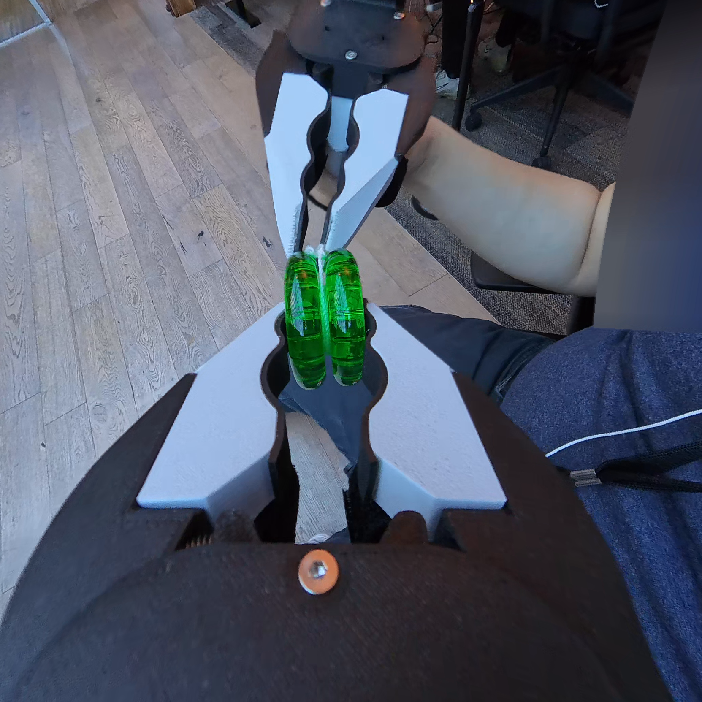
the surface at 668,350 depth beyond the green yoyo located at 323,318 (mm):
92
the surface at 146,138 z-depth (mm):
1841
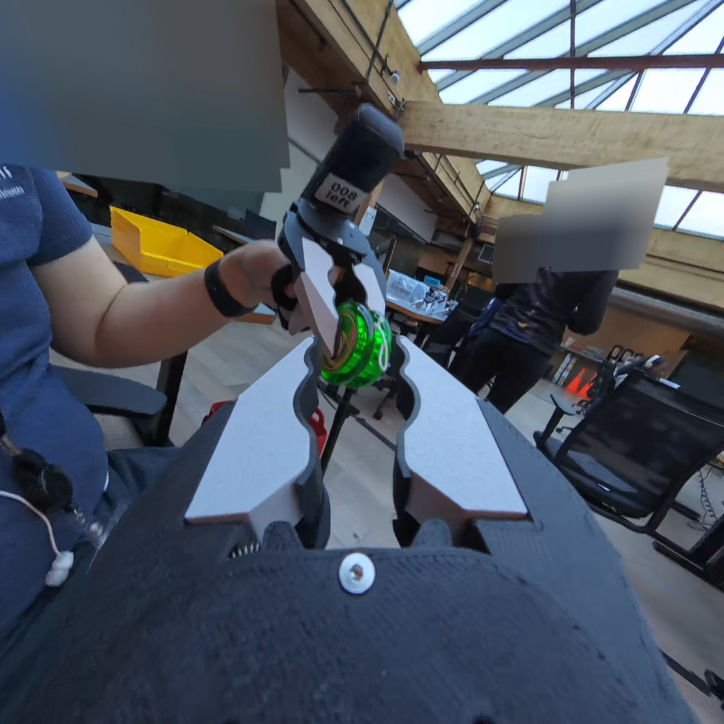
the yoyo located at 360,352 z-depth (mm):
188
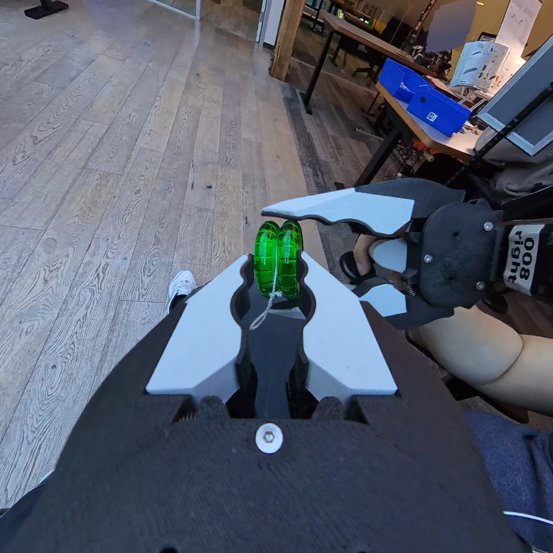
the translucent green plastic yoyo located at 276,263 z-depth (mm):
146
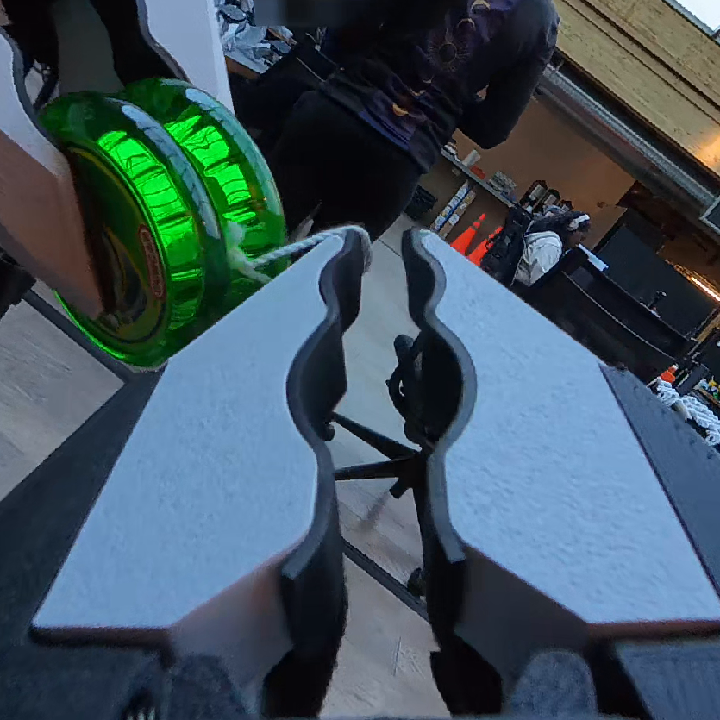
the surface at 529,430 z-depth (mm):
86
